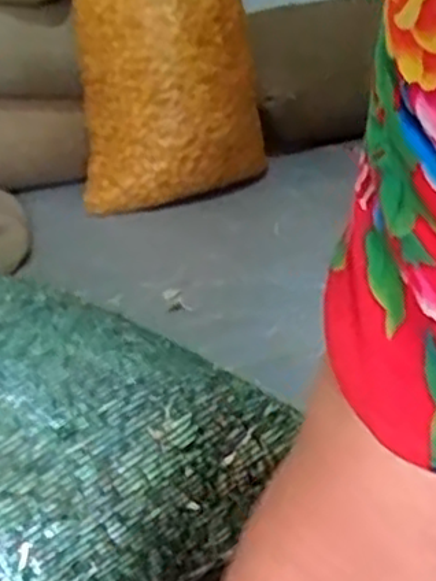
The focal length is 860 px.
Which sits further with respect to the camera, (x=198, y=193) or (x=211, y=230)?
(x=198, y=193)

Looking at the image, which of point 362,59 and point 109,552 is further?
point 362,59

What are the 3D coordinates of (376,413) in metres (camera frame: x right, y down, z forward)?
(0.049, 0.038, 0.262)

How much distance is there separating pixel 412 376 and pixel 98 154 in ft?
3.821

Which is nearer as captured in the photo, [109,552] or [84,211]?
[109,552]

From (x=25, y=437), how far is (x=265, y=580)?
0.977 feet

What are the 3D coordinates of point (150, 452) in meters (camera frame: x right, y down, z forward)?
(-0.045, 0.109, 0.581)

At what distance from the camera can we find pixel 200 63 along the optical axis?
4.350ft

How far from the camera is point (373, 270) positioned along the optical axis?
0.263 m

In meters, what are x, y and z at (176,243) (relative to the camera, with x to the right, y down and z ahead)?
(-0.060, -0.069, 1.265)

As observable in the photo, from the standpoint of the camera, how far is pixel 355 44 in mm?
1613

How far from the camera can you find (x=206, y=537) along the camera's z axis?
0.602 meters

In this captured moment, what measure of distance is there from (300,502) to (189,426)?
0.972 ft

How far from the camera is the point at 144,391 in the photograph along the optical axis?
609 millimetres

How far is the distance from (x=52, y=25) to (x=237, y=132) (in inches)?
12.91

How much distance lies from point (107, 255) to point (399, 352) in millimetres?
1011

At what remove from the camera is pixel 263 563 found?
1.021 ft

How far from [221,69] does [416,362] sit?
115.9 centimetres

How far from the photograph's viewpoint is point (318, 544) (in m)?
0.302

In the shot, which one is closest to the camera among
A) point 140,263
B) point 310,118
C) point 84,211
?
point 140,263

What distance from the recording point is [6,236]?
1333mm

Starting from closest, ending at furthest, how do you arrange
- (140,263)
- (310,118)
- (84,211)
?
(140,263), (84,211), (310,118)

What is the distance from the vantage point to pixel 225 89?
53.90 inches
